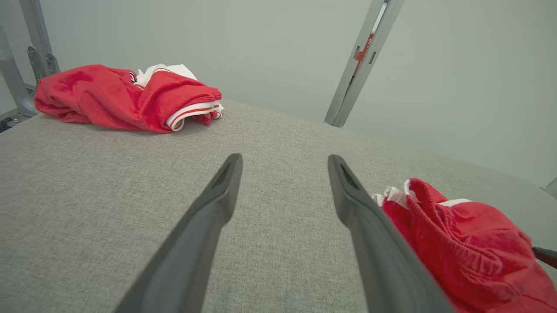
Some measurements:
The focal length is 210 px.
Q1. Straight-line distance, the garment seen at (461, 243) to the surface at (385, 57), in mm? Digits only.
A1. 604

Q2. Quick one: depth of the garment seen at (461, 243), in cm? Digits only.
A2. 16.3

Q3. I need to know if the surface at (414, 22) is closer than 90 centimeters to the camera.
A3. Yes.

